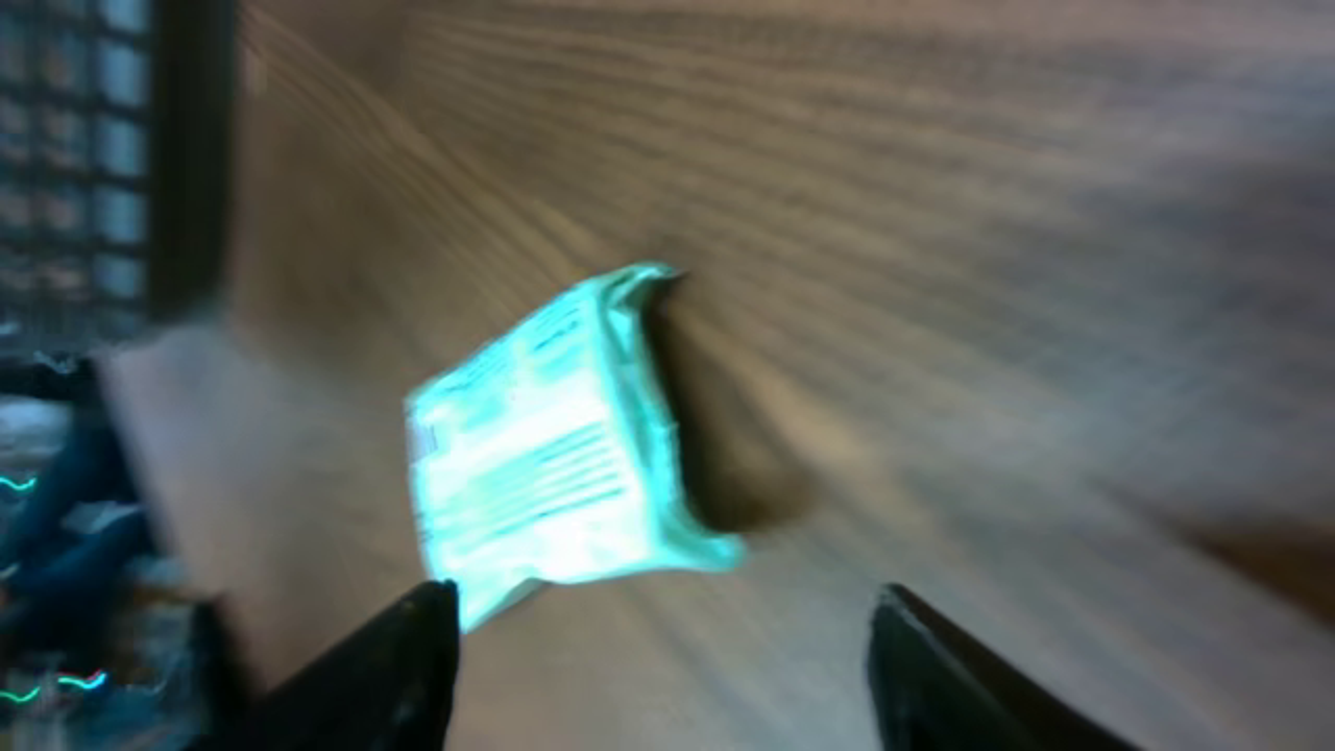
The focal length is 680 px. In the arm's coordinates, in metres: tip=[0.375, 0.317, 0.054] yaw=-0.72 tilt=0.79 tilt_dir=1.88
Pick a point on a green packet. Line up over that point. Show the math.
Green packet: at (549, 491)
Going straight down, the gripper lands at: (854, 530)
Error right in the picture ≈ -0.067 m
Error up in the picture ≈ 0.002 m
Picture right, in the arm's axes = (cos(yaw), sin(yaw)) = (cos(-0.72), sin(-0.72)) = (0.752, -0.659)
Picture up, in the arm's axes = (-sin(yaw), cos(yaw)) = (0.659, 0.752)
Move = error right * picture right + error up * picture up = -0.067 * (0.752, -0.659) + 0.002 * (0.659, 0.752) = (-0.049, 0.046) m
Target = tip + move = (0.375, 0.317) + (-0.049, 0.046) = (0.326, 0.363) m
Length of the move = sqrt((-0.049)^2 + 0.046^2) = 0.067 m
Lined up before the move (within 0.02 m)? 0.067 >= 0.02, so no
